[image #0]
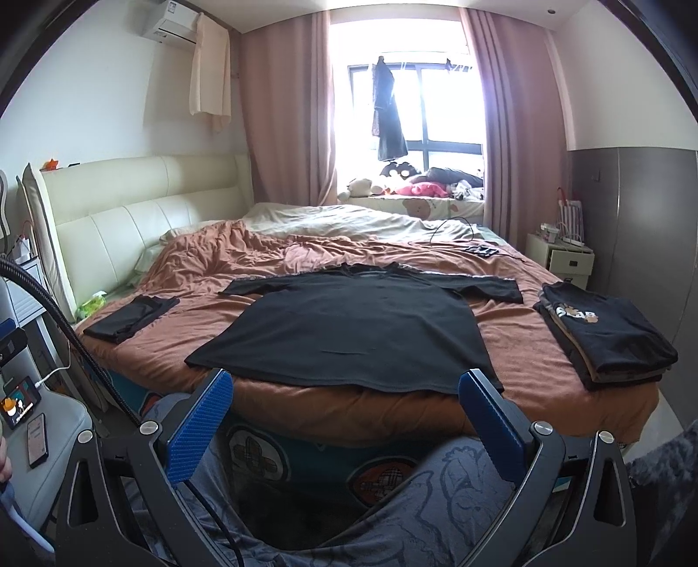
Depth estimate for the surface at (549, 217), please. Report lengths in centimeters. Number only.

156

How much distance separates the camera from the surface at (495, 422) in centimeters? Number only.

9

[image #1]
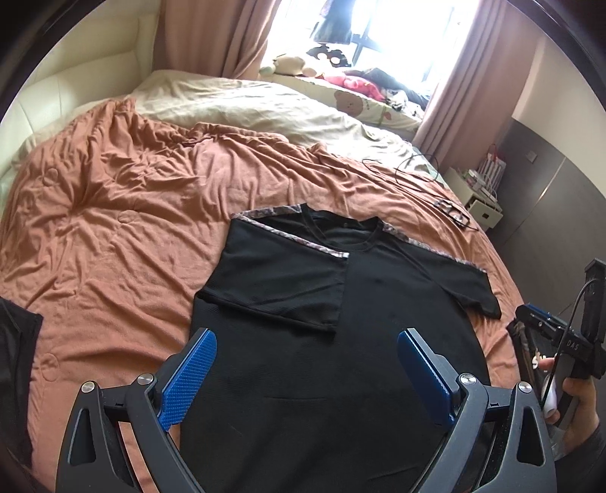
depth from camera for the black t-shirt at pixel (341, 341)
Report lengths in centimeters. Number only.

35

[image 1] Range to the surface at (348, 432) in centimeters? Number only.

26

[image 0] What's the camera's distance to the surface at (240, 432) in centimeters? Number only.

42

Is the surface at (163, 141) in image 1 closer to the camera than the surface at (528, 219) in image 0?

Yes.

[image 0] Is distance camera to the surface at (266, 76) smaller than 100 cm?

No.

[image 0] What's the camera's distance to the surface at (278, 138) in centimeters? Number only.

185

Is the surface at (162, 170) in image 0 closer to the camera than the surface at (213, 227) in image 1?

No.

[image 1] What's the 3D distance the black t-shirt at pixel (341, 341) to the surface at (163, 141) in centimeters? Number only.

75

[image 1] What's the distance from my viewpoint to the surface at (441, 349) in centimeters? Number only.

38

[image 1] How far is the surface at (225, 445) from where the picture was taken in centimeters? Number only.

21

